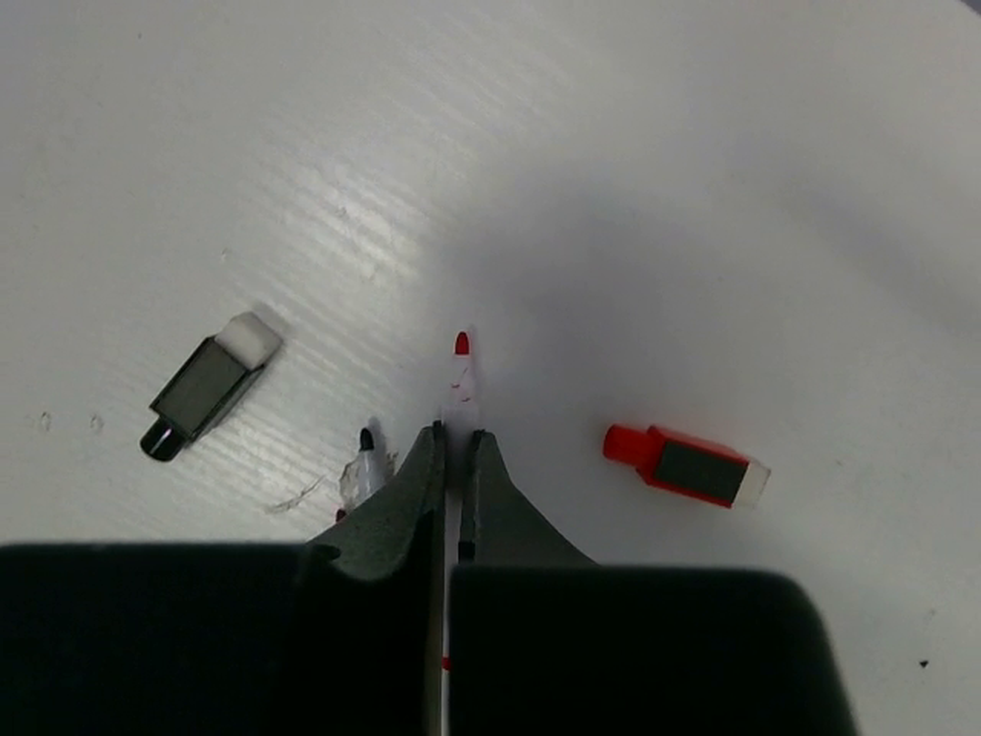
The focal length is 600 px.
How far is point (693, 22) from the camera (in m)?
0.14
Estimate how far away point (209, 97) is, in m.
0.14
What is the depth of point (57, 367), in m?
0.15
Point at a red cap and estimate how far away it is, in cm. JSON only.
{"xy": [629, 445], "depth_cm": 14.9}
